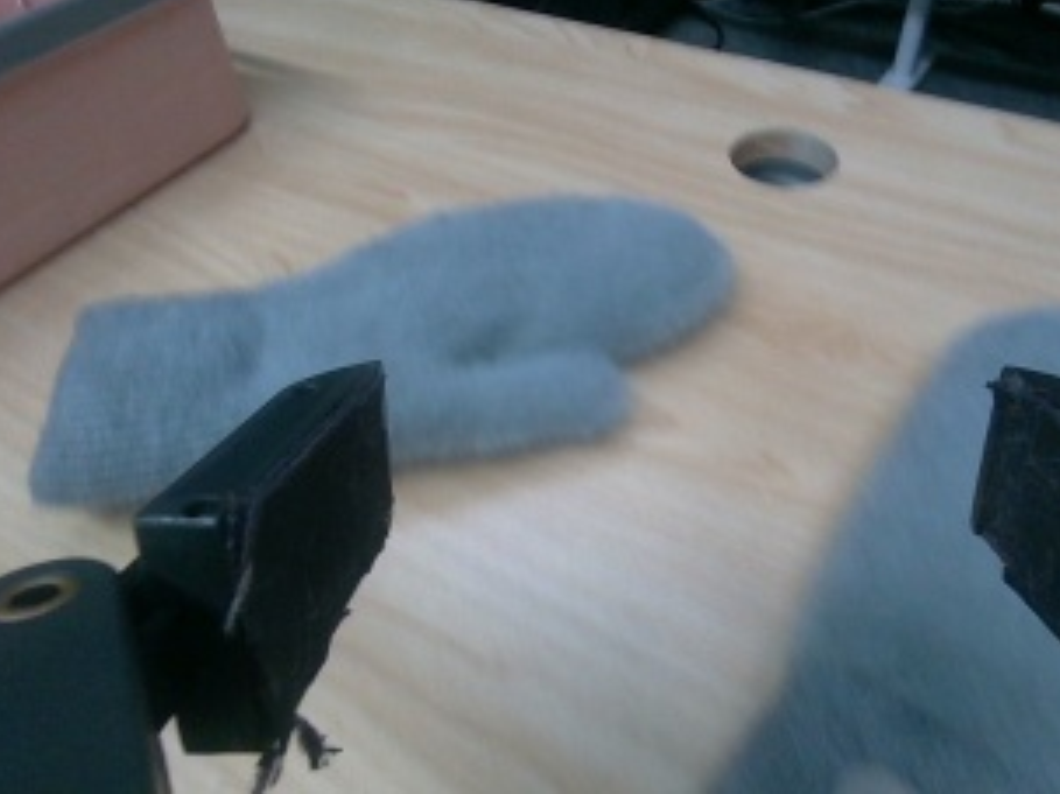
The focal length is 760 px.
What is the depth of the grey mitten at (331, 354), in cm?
24.1
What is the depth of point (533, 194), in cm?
34.5
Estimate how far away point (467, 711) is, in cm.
19.3
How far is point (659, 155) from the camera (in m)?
0.362
